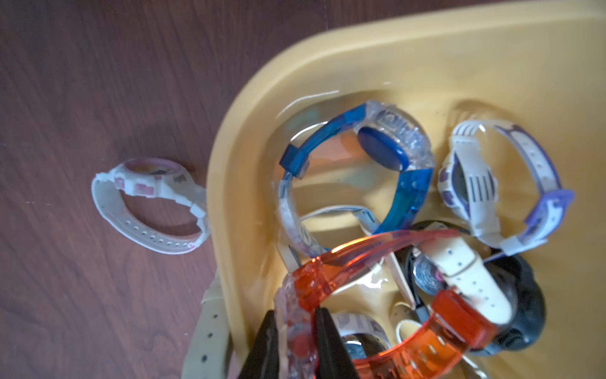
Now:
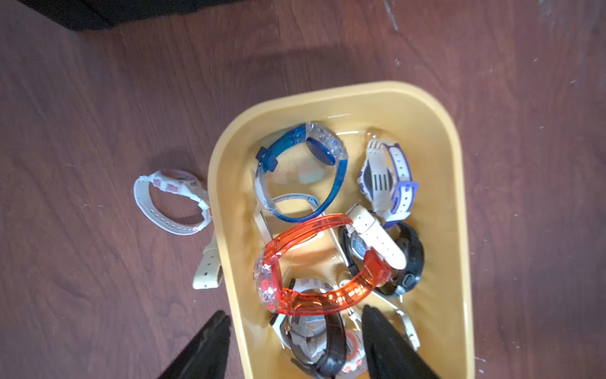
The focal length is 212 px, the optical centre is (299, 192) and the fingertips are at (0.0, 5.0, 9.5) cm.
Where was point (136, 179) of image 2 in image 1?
[94, 177]
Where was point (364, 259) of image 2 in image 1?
[435, 298]
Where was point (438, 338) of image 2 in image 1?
out of view
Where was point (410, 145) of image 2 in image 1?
[542, 128]
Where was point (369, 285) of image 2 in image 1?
[456, 346]
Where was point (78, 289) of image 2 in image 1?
[30, 313]
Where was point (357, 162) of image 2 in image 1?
[436, 155]
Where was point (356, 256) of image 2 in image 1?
[423, 290]
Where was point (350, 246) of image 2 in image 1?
[414, 275]
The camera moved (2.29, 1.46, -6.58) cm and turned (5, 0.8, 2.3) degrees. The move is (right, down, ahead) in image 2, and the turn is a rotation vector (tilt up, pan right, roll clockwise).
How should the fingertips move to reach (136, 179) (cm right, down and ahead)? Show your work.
In image 1: (94, 177)
Lens distortion: small
Corrected for the turn = (94, 177) rotated by (-5, -0.8, -2.3) degrees = (88, 204)
Disparity in x = 88 - 136 = -48 px
Pixels from centre = 88 - 299 = -211 px
Depth = (focal length * move right - pixels from centre * move ahead) / disparity = (212 * 2.29 - (-211) * (-6.58)) / (-48) = (485.48 - 1388.38) / (-48) = -902.9 / (-48) = 18.8 cm
Right of the camera = (x - centre x) * depth / focal length = (136 - 299) * 18.8 / 212 = -14.5 cm
Down from the camera = (y - centre y) * depth / focal length = (179 - 192) * 18.8 / 212 = -1.2 cm
From the fingertips = (right, down, depth) - fingertips = (-14.5, -1.2, 18.8) - (0.0, 5.0, 9.5) = (-14.5, -6.2, 9.3) cm
Between the fingers? no
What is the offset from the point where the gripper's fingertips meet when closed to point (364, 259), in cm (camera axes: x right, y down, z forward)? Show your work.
In image 1: (435, 298)
Lens distortion: small
Corrected for the turn = (435, 298) rotated by (-5, -0.8, -2.3) degrees = (442, 315)
Disparity in x = 442 - 364 = 78 px
Pixels from centre = 442 - 299 = 143 px
Depth = (focal length * move right - pixels from centre * move ahead) / disparity = (212 * 2.29 - 143 * (-6.58)) / 78 = (485.48 - (-940.94)) / 78 = 1426.42 / 78 = 18.3 cm
Right of the camera: about 5.6 cm
Down from the camera: about 5.4 cm
From the fingertips = (right, down, depth) - fingertips = (5.6, 5.4, 18.3) - (0.0, 5.0, 9.5) = (5.6, 0.4, 8.8) cm
Between the fingers? no
